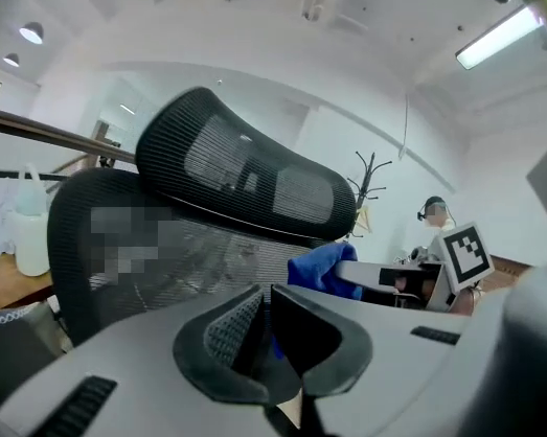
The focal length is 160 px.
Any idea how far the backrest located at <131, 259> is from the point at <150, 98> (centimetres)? 370.5 cm
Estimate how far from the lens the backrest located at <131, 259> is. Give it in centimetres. 13.7 cm
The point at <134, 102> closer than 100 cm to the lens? no
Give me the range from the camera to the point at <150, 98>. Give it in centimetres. 203.2 cm
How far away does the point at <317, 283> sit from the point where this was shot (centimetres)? 17.6 cm
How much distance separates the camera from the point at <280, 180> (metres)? 0.253 m
